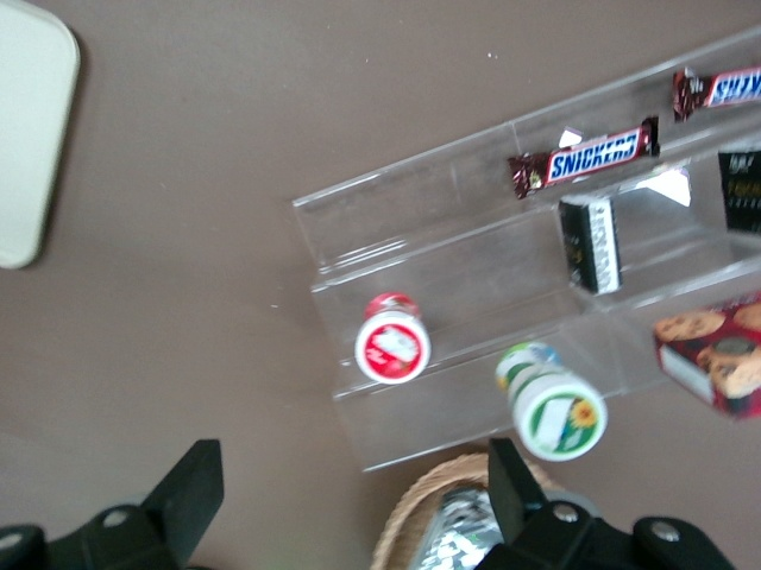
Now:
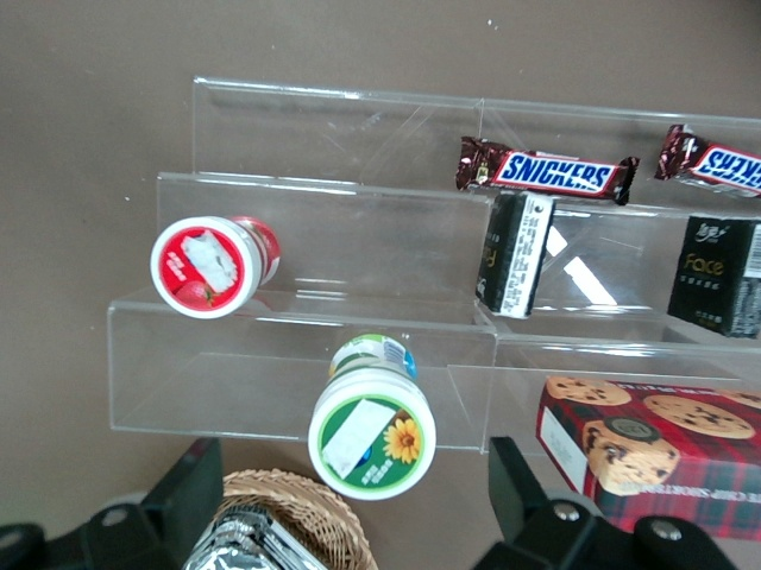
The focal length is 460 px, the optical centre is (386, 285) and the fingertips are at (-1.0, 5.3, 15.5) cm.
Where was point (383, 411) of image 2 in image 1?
[563, 402]
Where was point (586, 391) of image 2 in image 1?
[687, 326]
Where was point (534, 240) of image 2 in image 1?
[605, 233]
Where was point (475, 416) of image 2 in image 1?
[609, 371]
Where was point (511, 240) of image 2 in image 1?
[589, 240]
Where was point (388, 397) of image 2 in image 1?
[563, 392]
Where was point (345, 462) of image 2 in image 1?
[552, 441]
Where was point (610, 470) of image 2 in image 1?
[728, 383]
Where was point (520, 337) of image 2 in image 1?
[622, 304]
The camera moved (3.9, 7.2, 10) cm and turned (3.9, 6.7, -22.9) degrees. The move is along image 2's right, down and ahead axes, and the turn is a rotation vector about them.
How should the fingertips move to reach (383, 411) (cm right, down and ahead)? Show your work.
Same point in image 1: (563, 402)
Lens distortion: small
Without the rotation = (563, 402) rotated by (-3.9, -6.7, 22.9) degrees = (444, 480)
Parallax in y = 480 − 411 = 69 px
Pixels from centre = 480 − 285 = 195 px
Depth = (focal length × move down − pixels from centre × move ahead) / parallax = (460 × 7.2 − 195 × 10) / 69 = (3312 − 1950) / 69 = 1362 / 69 = 19.7 cm
Right of the camera = (x − centre x) × depth / focal length = (383 − 386) × 19.7 / 460 = -0.1 cm
Down from the camera = (y − centre y) × depth / focal length = (411 − 285) × 19.7 / 460 = 5.4 cm
Offset = (right, down, depth) − fingertips = (-0.1, 5.4, 19.7) − (-1.0, 5.3, 15.5) = (0.9, 0.1, 4.2) cm
Between the fingers? no
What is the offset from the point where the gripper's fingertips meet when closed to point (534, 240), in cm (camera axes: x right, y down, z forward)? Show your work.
Same point in image 1: (605, 233)
Lens distortion: small
Without the rotation = (605, 233) rotated by (-3.9, -6.7, 22.9) degrees = (540, 340)
Parallax in y = 340 − 240 = 100 px
Pixels from centre = 340 − 285 = 55 px
Depth = (focal length × move down − pixels from centre × move ahead) / parallax = (460 × 7.2 − 55 × 10) / 100 = (3312 − 550) / 100 = 2762 / 100 = 27.6 cm
Right of the camera = (x − centre x) × depth / focal length = (534 − 386) × 27.6 / 460 = 8.9 cm
Down from the camera = (y − centre y) × depth / focal length = (240 − 285) × 27.6 / 460 = -2.7 cm
Offset = (right, down, depth) − fingertips = (8.9, -2.7, 27.6) − (-1.0, 5.3, 15.5) = (9.9, -8.0, 12.1) cm
Between the fingers? no
